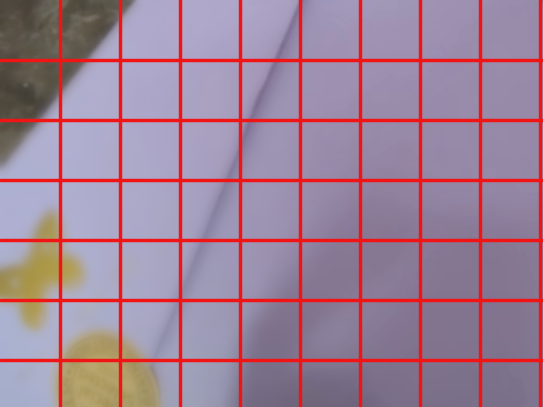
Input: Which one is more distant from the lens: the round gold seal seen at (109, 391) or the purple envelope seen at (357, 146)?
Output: the round gold seal
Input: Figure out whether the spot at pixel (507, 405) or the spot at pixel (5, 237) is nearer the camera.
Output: the spot at pixel (507, 405)
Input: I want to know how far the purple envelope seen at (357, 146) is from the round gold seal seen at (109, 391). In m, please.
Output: about 0.077 m
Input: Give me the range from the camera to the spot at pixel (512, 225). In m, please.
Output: about 0.093 m
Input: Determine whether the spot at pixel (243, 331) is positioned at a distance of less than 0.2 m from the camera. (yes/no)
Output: yes
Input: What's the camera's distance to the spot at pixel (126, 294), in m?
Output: about 0.119 m
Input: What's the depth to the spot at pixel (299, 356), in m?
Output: about 0.109 m
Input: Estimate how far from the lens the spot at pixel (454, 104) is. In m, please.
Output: about 0.092 m
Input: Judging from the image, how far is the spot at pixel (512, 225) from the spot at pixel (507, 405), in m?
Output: about 0.032 m
